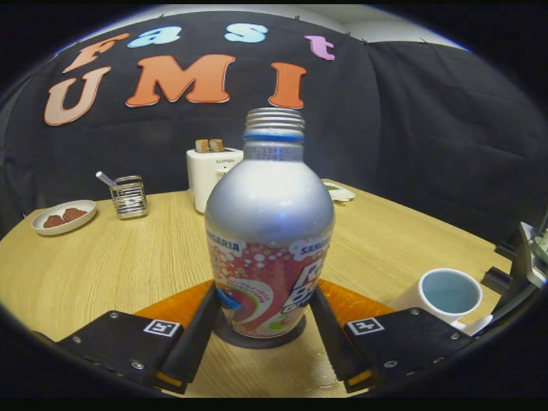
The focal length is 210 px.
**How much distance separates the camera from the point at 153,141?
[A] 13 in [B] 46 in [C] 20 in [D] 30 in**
C

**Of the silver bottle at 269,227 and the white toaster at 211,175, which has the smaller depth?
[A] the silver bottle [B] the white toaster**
A

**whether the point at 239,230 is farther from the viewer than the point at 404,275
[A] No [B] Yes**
A

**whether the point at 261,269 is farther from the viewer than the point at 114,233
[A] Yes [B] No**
B

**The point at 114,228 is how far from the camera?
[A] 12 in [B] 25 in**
A

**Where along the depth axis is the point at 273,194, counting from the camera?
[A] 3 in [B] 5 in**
A

